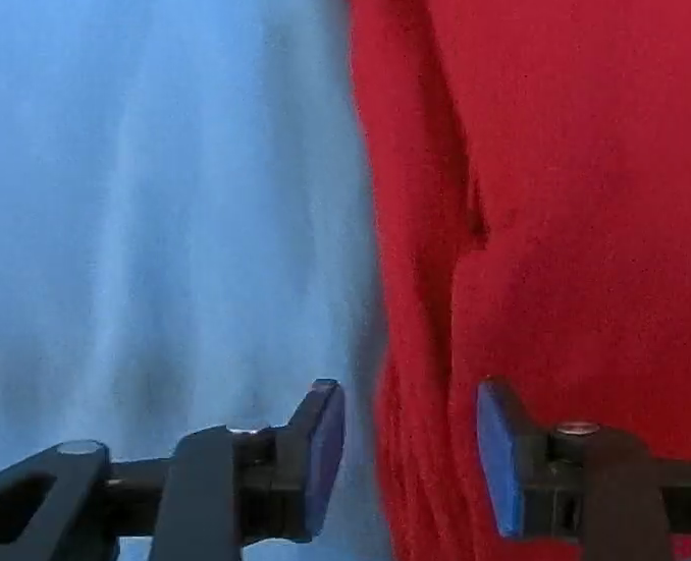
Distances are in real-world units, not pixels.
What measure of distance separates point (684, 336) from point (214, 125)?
0.152 meters

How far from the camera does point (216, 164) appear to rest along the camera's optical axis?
0.225 m

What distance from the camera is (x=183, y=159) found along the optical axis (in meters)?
0.225

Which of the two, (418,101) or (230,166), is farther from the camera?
(230,166)

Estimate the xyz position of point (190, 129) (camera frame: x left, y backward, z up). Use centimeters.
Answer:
(4.9, -22.9, 4.7)

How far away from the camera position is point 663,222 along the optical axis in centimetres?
15.4

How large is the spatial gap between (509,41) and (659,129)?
0.042 metres

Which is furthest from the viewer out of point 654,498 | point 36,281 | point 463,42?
point 36,281

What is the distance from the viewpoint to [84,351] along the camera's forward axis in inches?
7.89

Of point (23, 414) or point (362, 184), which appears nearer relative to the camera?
point (23, 414)

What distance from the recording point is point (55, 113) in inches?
9.01

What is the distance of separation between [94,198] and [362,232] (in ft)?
0.270

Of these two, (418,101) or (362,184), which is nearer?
(418,101)

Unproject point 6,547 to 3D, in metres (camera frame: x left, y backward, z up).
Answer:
(0.037, -0.071, -0.029)

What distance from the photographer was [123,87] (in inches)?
9.24

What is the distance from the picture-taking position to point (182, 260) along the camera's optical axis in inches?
8.36

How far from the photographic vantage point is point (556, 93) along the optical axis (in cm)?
16.4

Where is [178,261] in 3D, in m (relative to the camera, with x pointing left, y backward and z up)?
(0.048, -0.212, 0.005)

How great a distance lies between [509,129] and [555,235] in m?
0.027

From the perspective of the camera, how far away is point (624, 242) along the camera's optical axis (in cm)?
15.4

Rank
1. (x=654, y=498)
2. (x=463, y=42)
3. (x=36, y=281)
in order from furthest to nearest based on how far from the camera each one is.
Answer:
(x=36, y=281), (x=463, y=42), (x=654, y=498)

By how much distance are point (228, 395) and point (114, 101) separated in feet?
0.345
